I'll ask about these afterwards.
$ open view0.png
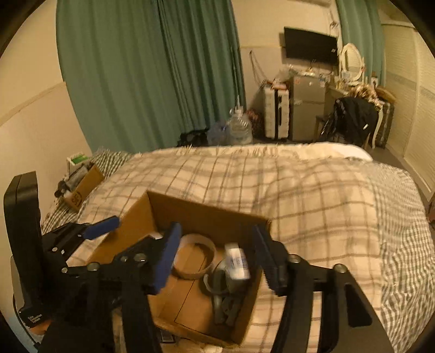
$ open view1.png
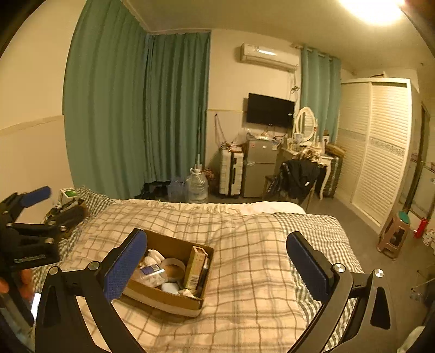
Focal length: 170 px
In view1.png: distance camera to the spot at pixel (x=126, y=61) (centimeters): 130.7
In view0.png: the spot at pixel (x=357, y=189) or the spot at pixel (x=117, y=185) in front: spot at pixel (x=357, y=189)
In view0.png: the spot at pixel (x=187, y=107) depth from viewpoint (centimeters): 216.3
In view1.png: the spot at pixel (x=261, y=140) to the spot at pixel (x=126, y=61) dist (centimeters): 192.6
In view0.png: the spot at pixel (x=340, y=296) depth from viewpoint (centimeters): 4.8
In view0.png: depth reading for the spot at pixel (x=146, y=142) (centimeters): 146.8
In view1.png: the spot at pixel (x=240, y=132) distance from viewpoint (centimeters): 233.4
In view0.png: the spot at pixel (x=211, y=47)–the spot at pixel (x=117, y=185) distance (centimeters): 207.5
